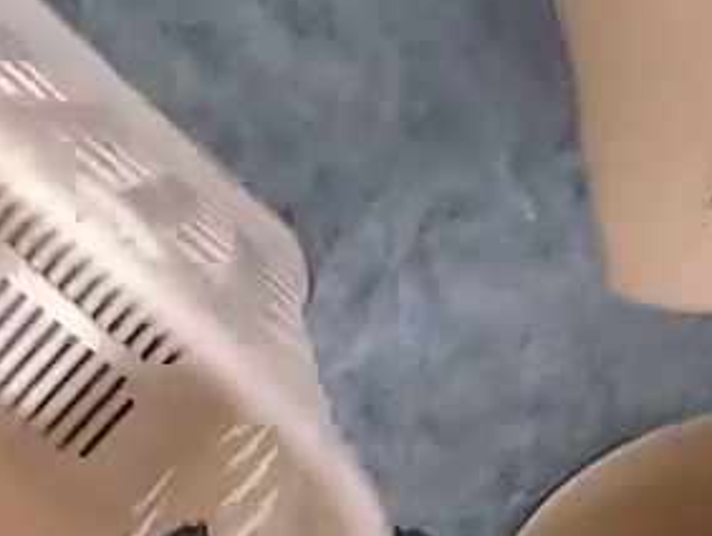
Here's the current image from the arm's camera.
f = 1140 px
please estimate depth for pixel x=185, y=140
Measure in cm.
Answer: Maybe 24.3 centimetres.
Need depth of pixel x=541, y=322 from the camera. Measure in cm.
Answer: It's 25.0 centimetres away.
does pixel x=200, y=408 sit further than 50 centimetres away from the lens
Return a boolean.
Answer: False
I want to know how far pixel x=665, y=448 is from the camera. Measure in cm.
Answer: Roughly 24.6 centimetres.
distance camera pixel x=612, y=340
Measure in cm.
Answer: Maybe 25.1 centimetres.
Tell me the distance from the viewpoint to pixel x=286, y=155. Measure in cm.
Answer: It's roughly 24.4 centimetres from the lens.
